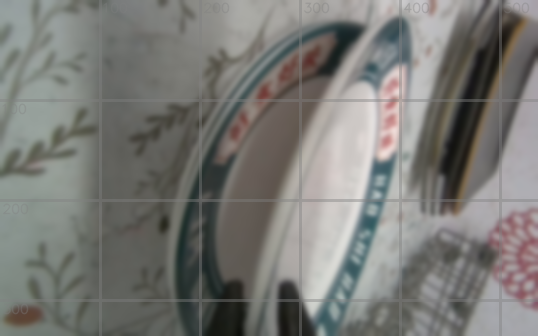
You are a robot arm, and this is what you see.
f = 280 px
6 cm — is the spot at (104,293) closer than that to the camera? No
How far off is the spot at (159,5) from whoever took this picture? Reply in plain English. The spot at (159,5) appears at a camera distance of 9.0 cm.
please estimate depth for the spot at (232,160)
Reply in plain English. The distance from the camera to the spot at (232,160) is 11.6 cm.
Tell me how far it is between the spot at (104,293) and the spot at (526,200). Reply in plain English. The Euclidean distance from the spot at (104,293) to the spot at (526,200) measures 64.8 cm.
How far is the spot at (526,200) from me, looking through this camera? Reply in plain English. Looking through the camera, the spot at (526,200) is about 50.7 cm away.
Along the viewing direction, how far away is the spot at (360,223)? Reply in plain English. The spot at (360,223) appears at a camera distance of 21.7 cm.
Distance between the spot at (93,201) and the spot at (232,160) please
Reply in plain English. The spot at (93,201) and the spot at (232,160) are 5.2 cm apart.
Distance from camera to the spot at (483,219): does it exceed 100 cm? No
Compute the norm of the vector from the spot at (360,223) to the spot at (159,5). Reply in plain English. Measured point to point, the spot at (360,223) and the spot at (159,5) are 18.9 cm apart.
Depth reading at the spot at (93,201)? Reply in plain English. The spot at (93,201) is at a depth of 9.9 cm.
